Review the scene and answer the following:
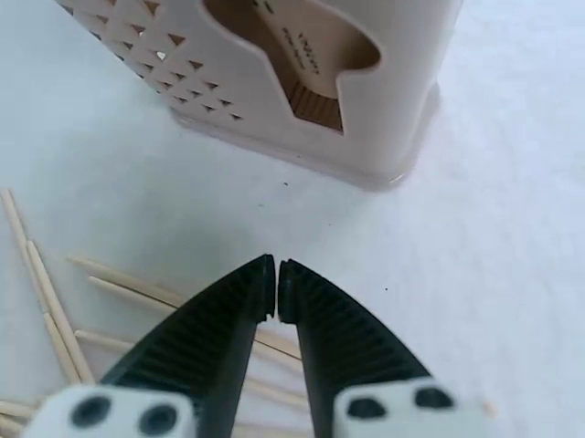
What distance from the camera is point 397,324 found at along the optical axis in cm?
20.1

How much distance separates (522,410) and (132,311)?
199mm

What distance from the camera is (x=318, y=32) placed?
11.2 cm

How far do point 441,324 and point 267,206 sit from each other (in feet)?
0.348

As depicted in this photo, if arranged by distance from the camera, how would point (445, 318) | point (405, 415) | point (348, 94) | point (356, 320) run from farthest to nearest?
point (445, 318), point (348, 94), point (356, 320), point (405, 415)

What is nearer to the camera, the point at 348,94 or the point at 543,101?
the point at 348,94

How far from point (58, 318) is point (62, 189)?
7.9cm

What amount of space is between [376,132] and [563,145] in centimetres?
11.2

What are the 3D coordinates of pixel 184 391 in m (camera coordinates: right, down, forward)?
(-0.020, 0.035, 0.081)

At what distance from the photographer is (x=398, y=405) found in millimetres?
75

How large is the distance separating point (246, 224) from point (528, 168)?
0.479 ft

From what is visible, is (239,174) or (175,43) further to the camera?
(239,174)

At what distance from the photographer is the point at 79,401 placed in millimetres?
74

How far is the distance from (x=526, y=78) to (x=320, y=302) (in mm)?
178

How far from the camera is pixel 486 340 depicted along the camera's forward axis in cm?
19.2

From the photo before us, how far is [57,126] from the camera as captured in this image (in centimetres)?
27.3

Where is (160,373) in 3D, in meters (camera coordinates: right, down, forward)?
(-0.026, 0.033, 0.085)

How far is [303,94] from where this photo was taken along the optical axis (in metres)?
0.160

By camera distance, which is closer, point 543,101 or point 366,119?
point 366,119

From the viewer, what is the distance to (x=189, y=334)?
0.098 m

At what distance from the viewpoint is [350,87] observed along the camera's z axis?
4.98 inches

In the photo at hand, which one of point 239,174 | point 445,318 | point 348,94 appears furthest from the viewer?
point 239,174

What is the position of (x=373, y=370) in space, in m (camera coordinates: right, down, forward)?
(0.018, 0.033, 0.087)
